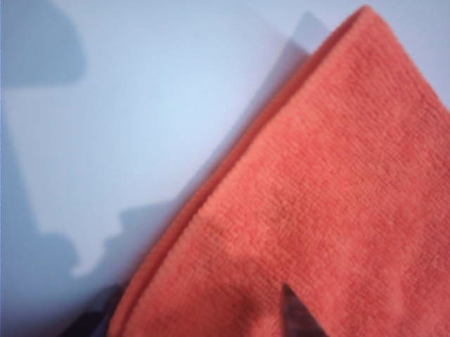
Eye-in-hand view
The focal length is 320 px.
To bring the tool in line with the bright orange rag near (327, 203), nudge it right.
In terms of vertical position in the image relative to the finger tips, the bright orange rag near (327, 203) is further up.
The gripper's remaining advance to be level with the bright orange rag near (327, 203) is 37 millimetres.
